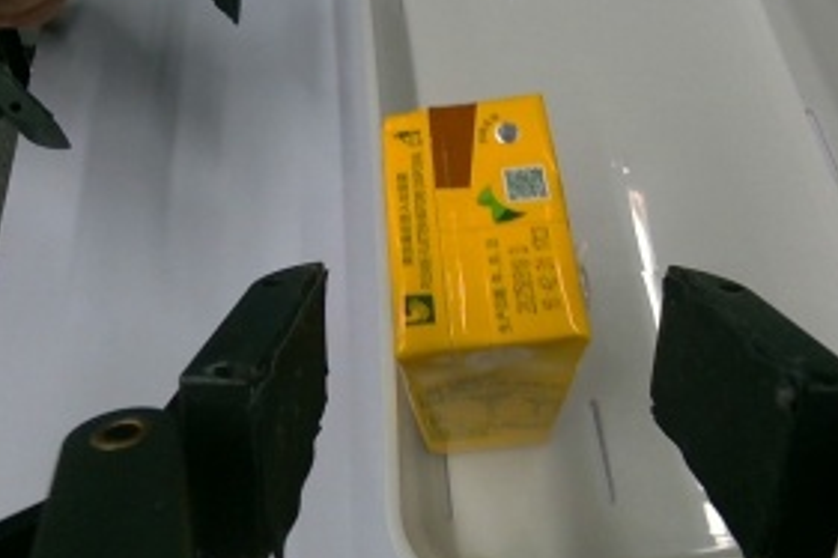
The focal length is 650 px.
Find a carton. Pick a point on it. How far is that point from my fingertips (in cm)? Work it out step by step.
Where the fingertips would meet: pixel (479, 300), depth ≈ 11.2 cm
Carton: pixel (484, 264), depth ≈ 14.0 cm
Forward = object depth - fingertip depth = 14.0 - 11.2 = 2.8 cm
Right of the fingertips ≈ 0.3 cm
Down from the fingertips ≈ -0.6 cm
Total distance = sqrt(forward^2 + right^2 + down^2) = sqrt(2.8^2 + 0.3^2 + (-0.6)^2) = 2.9 cm
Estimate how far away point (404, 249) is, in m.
0.14
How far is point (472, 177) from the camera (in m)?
0.15
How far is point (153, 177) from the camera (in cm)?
29.0
